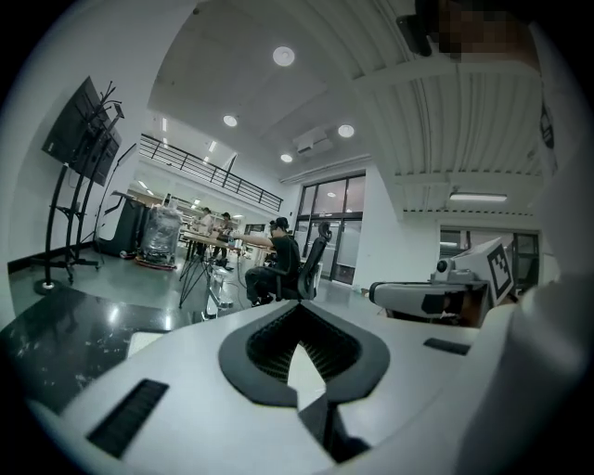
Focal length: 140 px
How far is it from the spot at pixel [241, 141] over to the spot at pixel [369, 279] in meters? 7.44
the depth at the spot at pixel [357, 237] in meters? 4.88
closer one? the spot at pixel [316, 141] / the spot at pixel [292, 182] spot at pixel [316, 141]
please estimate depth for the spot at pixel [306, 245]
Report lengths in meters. 6.41
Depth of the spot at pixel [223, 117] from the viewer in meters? 4.26
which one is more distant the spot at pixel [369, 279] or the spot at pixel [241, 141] spot at pixel [241, 141]
